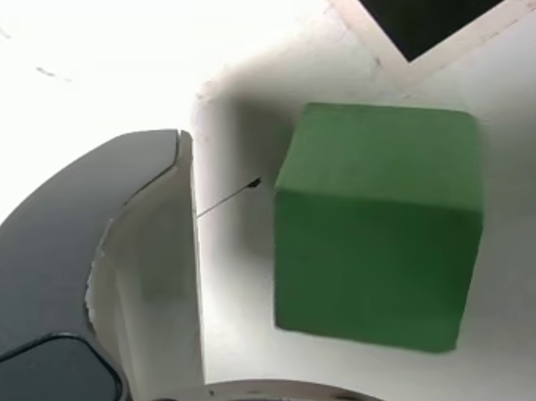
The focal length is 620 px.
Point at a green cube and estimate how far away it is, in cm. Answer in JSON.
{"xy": [376, 224], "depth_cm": 11.9}
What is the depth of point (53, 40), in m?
0.166
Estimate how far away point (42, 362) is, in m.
0.071
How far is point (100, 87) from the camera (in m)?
0.169
